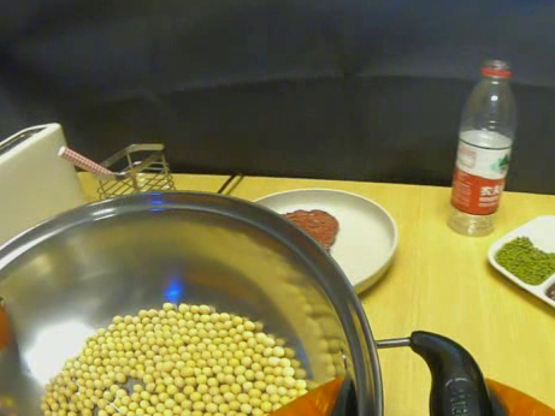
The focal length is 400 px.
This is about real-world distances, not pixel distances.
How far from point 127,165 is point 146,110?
124 millimetres

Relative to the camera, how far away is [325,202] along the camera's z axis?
0.49m

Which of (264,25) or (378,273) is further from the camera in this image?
(264,25)

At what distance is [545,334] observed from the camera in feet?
0.85

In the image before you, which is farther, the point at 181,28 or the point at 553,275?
the point at 181,28

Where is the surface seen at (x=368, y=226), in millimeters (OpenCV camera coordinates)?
(107, 25, 442)

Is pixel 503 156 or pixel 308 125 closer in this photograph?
pixel 503 156

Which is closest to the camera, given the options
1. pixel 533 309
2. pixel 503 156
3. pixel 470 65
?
pixel 533 309

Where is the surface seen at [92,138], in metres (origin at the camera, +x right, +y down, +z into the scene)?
(-0.373, -0.149, 0.679)

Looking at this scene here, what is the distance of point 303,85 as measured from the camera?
0.53m

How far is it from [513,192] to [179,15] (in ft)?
2.00

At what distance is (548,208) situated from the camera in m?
0.43

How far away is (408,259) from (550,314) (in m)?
0.17

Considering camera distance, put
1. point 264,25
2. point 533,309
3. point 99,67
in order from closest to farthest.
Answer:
point 533,309
point 264,25
point 99,67

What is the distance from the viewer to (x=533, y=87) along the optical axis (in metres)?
0.41

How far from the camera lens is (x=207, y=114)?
604 mm

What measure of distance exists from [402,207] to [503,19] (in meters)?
0.33

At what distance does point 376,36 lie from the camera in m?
0.46

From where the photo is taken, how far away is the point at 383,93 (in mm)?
498

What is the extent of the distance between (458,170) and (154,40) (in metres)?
0.53

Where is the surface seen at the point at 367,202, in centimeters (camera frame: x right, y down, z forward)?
(11.0, -0.8, 46.0)

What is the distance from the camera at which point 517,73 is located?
0.41 metres

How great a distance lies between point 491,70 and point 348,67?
0.701ft
